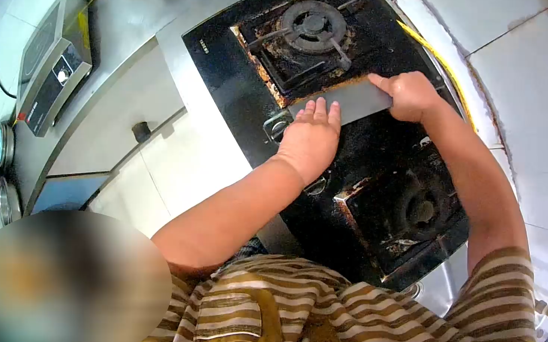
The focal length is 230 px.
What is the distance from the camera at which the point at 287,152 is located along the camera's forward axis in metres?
0.310

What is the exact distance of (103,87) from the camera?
0.576 m

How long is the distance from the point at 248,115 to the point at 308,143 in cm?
16.0

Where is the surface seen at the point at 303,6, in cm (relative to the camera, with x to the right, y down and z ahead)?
(5.1, -32.9, 37.1)

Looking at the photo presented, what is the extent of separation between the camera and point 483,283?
0.145m

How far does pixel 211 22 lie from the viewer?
1.373 ft

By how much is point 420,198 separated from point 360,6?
0.432 metres

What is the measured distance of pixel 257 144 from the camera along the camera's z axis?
0.417m

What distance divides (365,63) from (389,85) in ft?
0.311

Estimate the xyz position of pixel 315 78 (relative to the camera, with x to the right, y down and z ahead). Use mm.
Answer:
(74, -172, 397)

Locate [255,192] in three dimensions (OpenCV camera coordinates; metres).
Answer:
(-0.022, 0.026, 0.279)

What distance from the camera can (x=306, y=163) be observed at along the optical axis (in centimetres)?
30.6

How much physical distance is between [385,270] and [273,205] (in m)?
0.299

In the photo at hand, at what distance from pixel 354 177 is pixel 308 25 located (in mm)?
302

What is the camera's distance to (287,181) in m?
0.295

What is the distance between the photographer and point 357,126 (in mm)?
407

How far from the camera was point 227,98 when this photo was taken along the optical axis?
16.56 inches
